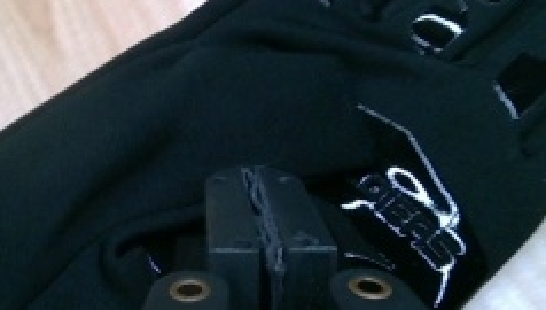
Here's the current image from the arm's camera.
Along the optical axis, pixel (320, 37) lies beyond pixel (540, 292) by 2.2 centimetres.
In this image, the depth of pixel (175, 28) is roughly 13.8 centimetres.
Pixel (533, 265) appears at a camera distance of 12.6 centimetres.
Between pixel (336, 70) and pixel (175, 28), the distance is 4.6 centimetres.
